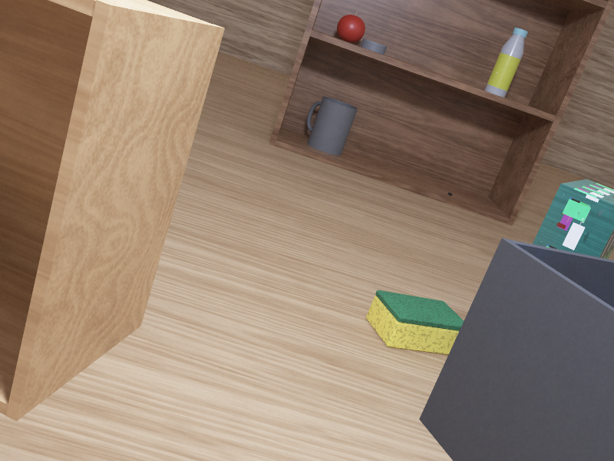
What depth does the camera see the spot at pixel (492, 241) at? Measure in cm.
123.9 cm
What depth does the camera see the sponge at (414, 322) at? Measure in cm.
64.1 cm
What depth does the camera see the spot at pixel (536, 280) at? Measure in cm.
45.1 cm
